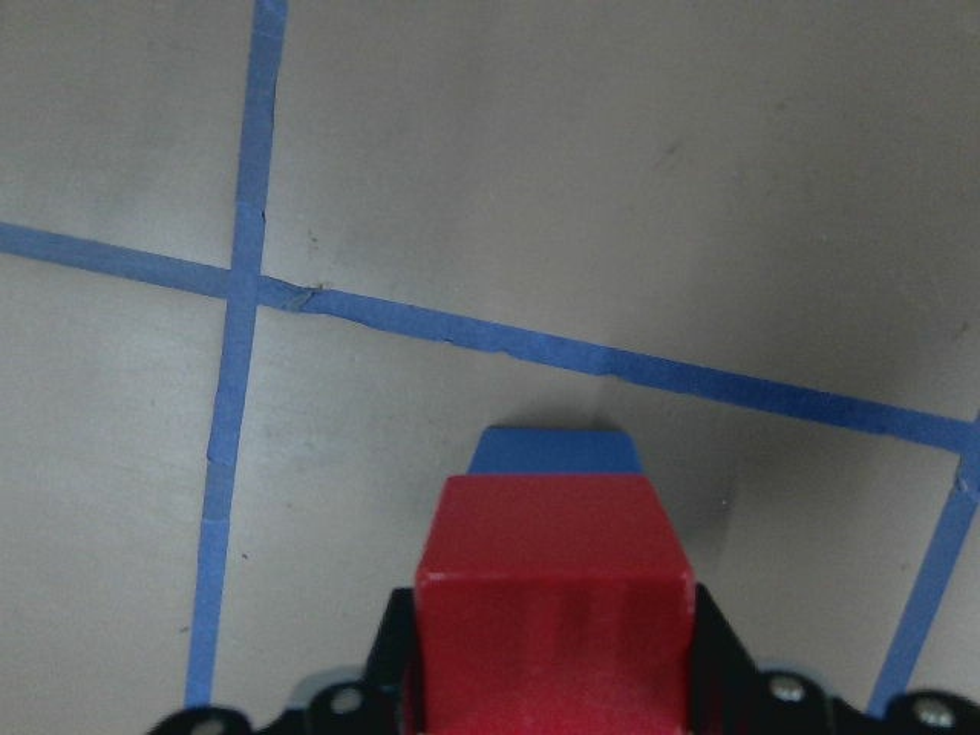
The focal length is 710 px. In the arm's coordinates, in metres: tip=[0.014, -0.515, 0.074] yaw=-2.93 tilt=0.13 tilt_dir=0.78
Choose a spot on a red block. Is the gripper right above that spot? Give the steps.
Red block: at (556, 581)
Where the gripper would land: (547, 628)
Gap right in the image ≈ 0.003 m
Gap up in the image ≈ 0.026 m
Image right, in the arm's axes = (cos(yaw), sin(yaw)) = (cos(-2.93), sin(-2.93)) = (-0.978, -0.210)
Image up, in the arm's axes = (-sin(yaw), cos(yaw)) = (0.210, -0.978)
Move = gap right · image right + gap up · image up = 0.003 · (-0.978, -0.210) + 0.026 · (0.210, -0.978) = (0.003, -0.026) m
Goal = tip + move = (0.014, -0.515) + (0.003, -0.026) = (0.017, -0.541) m
Distance to move = √(0.003² + (-0.026)²) = 0.026 m
Lined up (within 0.02 m)? 0.026 ≥ 0.02, so no
